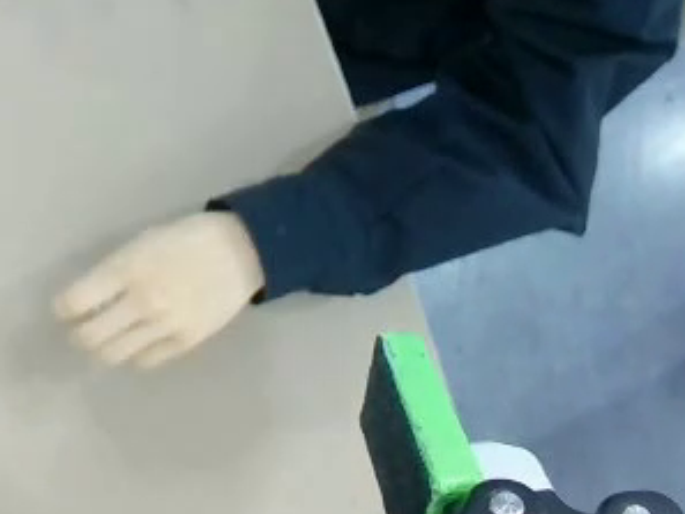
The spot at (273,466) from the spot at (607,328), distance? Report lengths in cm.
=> Around 130.9 cm.
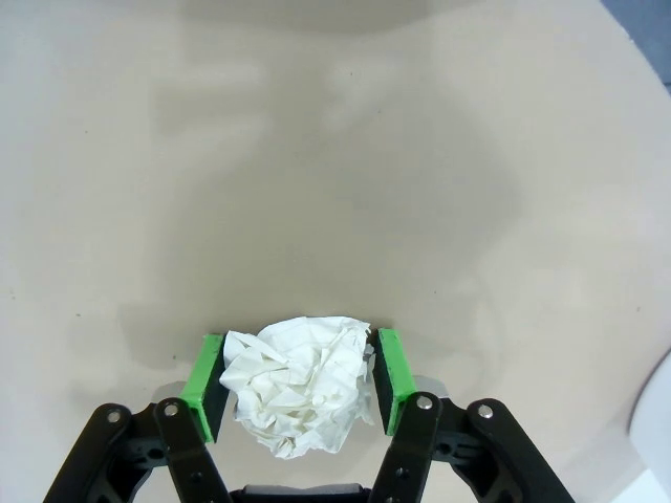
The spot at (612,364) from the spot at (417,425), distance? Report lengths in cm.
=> Around 17.1 cm.
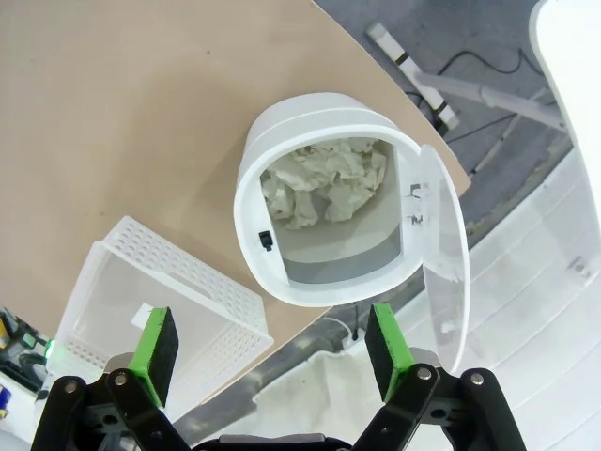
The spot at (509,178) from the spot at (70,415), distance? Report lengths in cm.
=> Around 168.5 cm.
